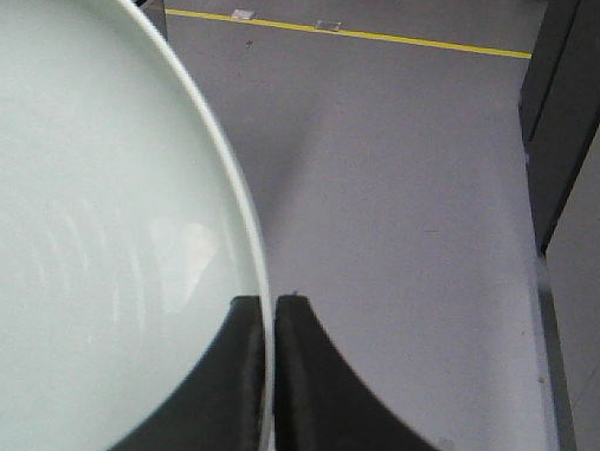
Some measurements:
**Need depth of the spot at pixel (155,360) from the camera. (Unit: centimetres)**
14.2 cm

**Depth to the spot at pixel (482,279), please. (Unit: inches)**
62.6 in

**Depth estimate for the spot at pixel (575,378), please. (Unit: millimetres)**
1210 mm

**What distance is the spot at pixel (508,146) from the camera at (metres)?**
2.079 m

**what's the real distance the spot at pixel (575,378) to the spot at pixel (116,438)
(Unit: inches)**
48.8 in

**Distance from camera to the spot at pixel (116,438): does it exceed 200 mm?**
No

